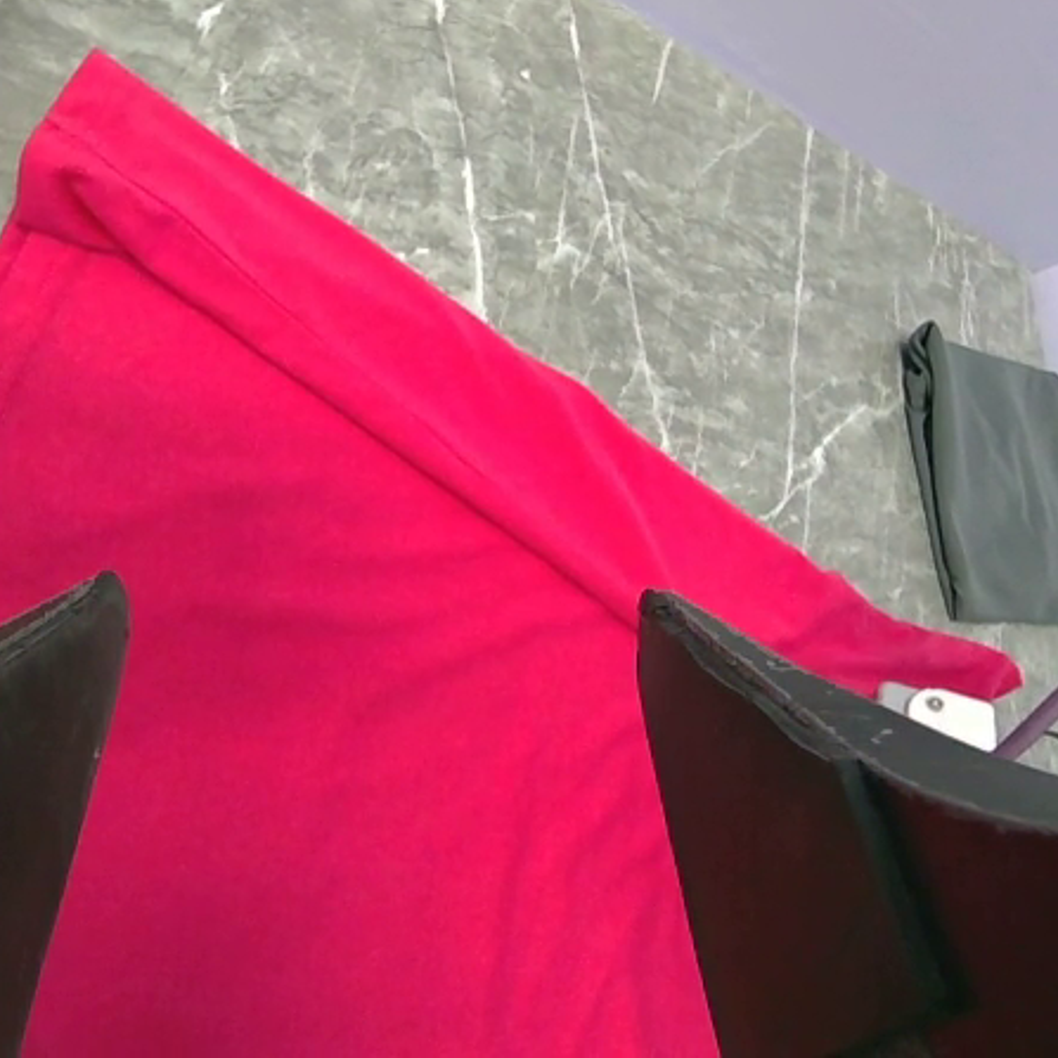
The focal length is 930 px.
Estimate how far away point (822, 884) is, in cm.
8.1
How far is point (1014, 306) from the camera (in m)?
0.808
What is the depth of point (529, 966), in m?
0.371
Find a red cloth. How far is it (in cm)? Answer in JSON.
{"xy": [375, 834], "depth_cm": 34.9}
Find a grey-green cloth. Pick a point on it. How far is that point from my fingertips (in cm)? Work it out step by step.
Where the fingertips would meet: at (378, 606), depth ≈ 14.9 cm
Grey-green cloth: at (1016, 536), depth ≈ 65.7 cm
Forward = object depth − fingertip depth = 65.7 − 14.9 = 50.8 cm
Right of the fingertips ≈ 43.6 cm
Down from the fingertips ≈ 1.1 cm
Total distance = √(forward² + right² + down²) = √(50.8² + 43.6² + 1.1²) = 67.0 cm
